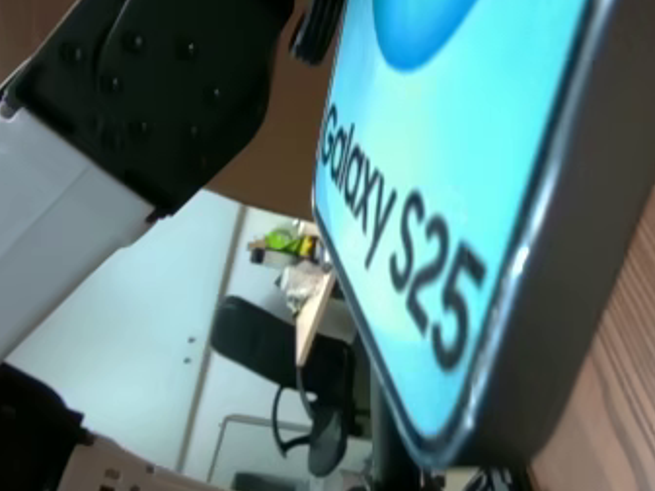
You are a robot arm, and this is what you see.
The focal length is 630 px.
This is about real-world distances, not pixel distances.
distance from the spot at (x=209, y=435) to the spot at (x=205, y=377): 0.36 m
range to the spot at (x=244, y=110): 0.20 m
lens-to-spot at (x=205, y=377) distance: 3.10 m
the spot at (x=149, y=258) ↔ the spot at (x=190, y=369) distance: 0.59 m
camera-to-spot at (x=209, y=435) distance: 3.23 m
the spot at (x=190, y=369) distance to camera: 3.08 m
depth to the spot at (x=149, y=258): 2.84 m
